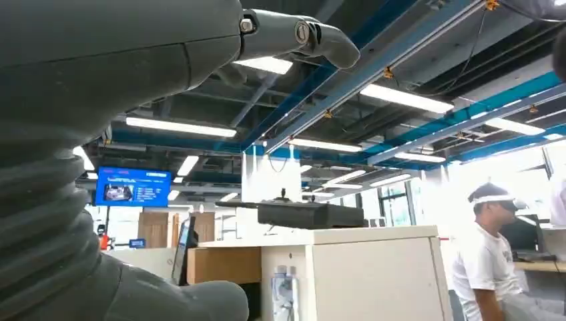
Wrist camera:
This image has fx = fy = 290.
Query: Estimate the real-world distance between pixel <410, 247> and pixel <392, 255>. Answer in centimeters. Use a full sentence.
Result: Pixel <410, 247> and pixel <392, 255> sit about 2.6cm from each other.
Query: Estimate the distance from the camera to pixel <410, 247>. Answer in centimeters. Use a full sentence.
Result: The image puts pixel <410, 247> at a depth of 31.8cm.
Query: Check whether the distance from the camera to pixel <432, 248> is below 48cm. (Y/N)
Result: Y
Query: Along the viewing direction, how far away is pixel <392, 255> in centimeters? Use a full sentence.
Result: Pixel <392, 255> sits 30.8cm from the camera.
